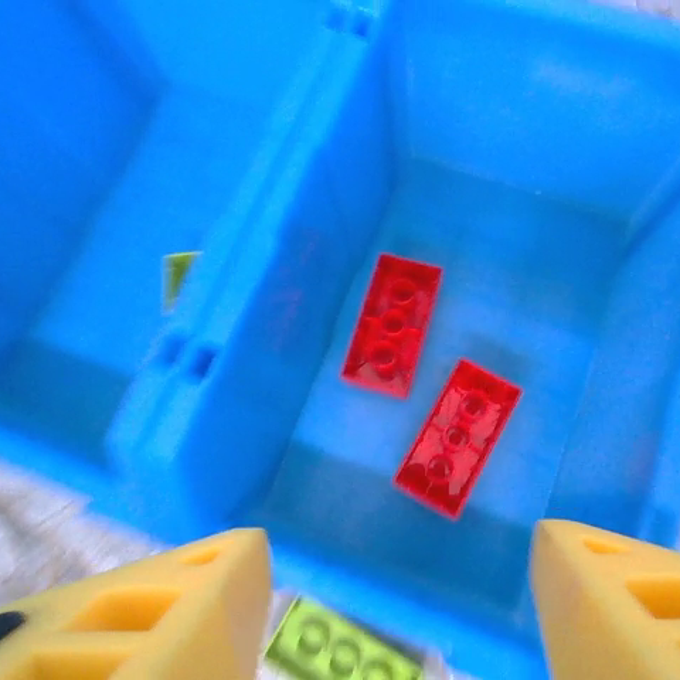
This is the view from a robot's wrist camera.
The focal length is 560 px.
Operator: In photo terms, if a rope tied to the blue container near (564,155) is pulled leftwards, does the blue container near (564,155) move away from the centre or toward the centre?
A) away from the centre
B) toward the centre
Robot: B)
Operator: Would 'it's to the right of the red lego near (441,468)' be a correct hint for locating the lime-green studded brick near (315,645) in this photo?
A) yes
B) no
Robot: B)
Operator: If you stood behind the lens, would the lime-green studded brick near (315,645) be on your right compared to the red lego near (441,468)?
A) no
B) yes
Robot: A)
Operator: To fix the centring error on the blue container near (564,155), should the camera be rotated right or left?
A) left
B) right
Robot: B)
